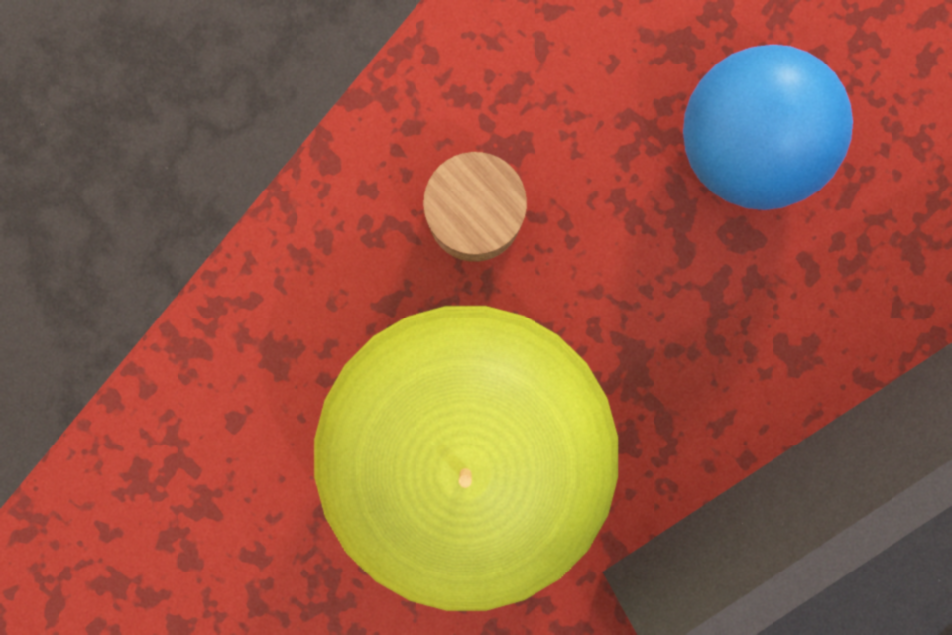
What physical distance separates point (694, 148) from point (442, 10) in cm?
8.4

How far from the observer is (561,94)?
28.2 centimetres

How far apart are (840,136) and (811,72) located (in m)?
0.017

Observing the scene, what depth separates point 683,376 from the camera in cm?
28.0

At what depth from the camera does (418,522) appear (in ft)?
0.696

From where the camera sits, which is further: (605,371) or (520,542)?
(605,371)

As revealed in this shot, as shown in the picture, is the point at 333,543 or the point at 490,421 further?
the point at 333,543

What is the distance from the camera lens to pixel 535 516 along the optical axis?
0.701 ft

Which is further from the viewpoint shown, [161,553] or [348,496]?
[161,553]

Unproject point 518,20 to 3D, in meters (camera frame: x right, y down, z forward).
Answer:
(0.012, -0.085, 0.282)

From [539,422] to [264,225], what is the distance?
11.1cm

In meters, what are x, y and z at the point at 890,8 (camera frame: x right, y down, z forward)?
(0.119, -0.089, 0.282)

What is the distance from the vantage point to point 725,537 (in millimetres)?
244

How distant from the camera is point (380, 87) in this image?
281mm

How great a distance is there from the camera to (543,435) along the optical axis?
214 mm

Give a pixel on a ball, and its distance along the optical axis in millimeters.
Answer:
(768, 127), 240 millimeters

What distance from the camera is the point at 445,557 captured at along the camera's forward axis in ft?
0.702

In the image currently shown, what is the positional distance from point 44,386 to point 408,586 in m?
0.865
